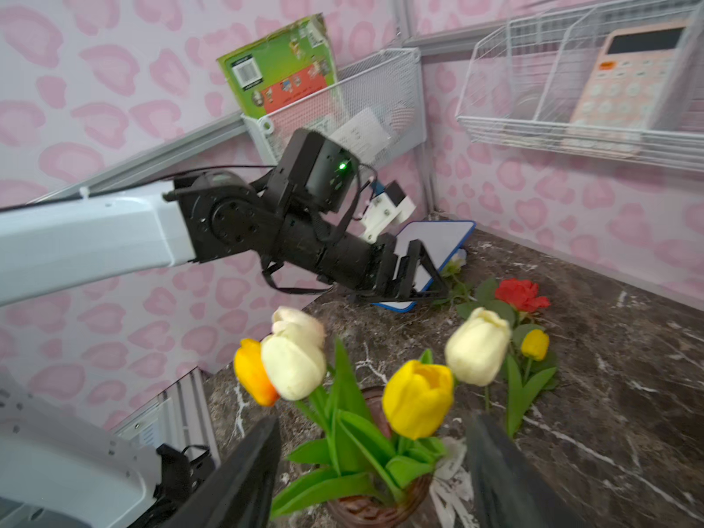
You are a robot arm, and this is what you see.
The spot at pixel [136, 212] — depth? around 22.5 cm
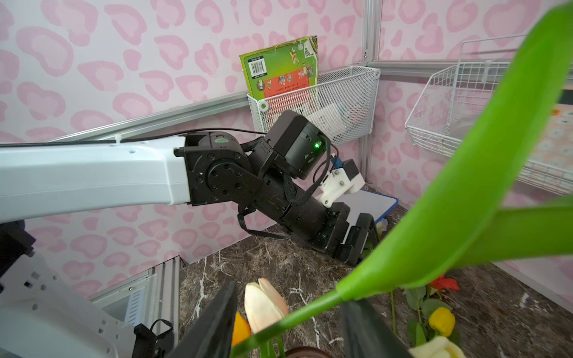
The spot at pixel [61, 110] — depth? around 40.3 cm
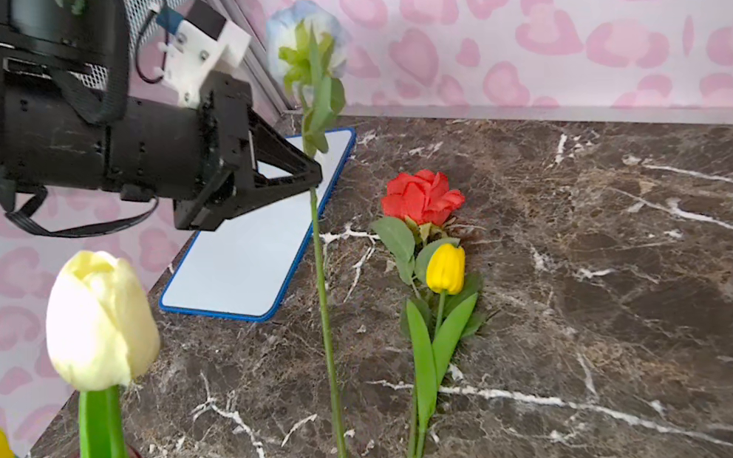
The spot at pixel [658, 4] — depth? around 46.5 cm
